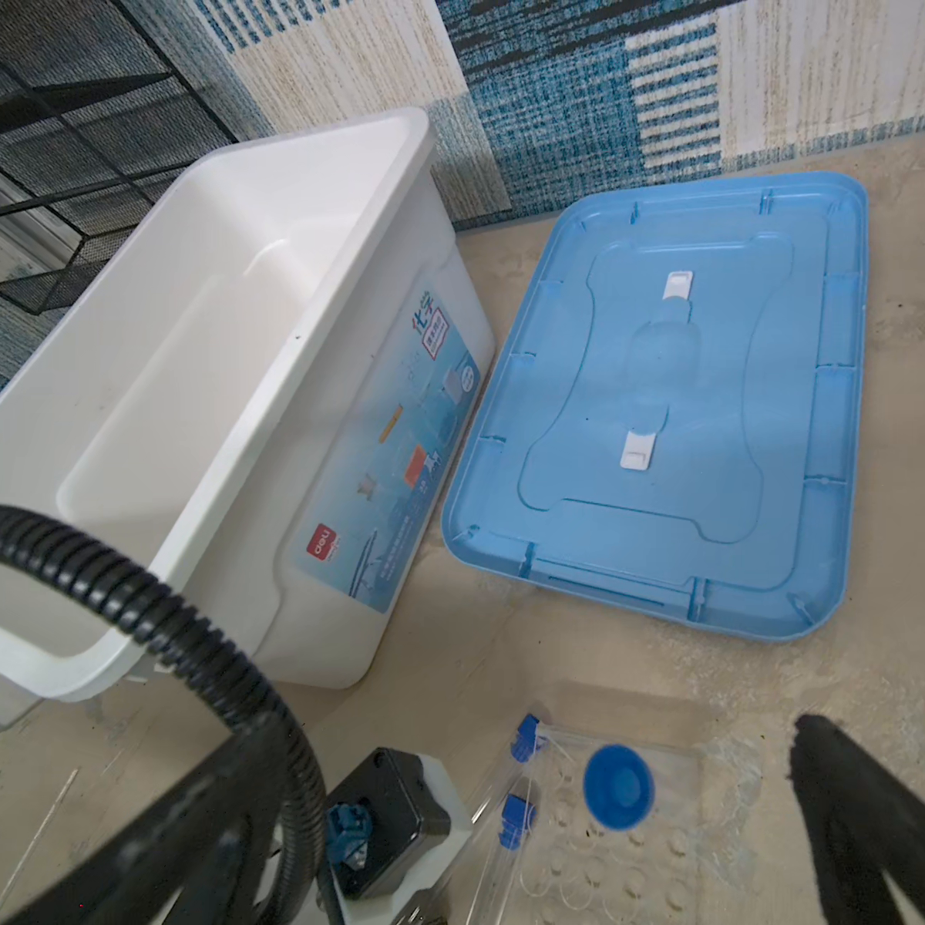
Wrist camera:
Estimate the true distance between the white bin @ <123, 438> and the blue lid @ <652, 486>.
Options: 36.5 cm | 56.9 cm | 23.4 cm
36.5 cm
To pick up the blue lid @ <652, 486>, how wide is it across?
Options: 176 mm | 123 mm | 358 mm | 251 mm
251 mm
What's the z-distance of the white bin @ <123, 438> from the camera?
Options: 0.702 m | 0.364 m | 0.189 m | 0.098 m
0.364 m
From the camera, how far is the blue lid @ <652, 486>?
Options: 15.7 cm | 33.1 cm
33.1 cm
